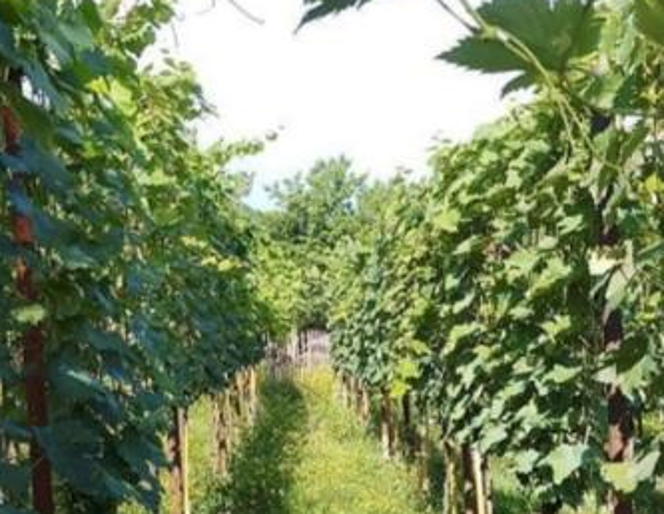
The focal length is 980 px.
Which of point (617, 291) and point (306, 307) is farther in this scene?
point (306, 307)

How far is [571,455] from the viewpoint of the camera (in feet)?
15.2

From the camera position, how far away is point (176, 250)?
22.7 ft

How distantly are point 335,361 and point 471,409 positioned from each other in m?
16.9

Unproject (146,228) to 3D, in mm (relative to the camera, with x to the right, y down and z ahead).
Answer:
(-1023, -155, 5371)

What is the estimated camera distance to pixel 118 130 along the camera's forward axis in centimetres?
317

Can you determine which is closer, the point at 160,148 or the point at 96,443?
the point at 96,443

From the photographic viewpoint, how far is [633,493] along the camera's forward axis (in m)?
3.32

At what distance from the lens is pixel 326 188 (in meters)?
49.2

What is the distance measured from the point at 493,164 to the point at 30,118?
14.9ft

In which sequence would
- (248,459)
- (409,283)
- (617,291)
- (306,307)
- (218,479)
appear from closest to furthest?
1. (617,291)
2. (409,283)
3. (218,479)
4. (248,459)
5. (306,307)

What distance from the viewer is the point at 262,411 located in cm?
2187

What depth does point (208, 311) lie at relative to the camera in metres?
9.16

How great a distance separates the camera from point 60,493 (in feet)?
12.5

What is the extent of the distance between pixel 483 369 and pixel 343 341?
14.1 meters

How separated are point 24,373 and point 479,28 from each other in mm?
2509

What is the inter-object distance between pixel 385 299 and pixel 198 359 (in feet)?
11.6

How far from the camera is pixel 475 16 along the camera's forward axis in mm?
803

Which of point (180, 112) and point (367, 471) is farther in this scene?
point (367, 471)

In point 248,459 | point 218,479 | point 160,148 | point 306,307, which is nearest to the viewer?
point 160,148

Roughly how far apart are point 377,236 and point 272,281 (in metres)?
5.74

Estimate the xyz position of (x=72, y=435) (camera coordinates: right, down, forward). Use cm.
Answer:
(-73, 50, 271)

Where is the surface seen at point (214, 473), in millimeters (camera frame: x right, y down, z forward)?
(-1543, 2839, 12592)
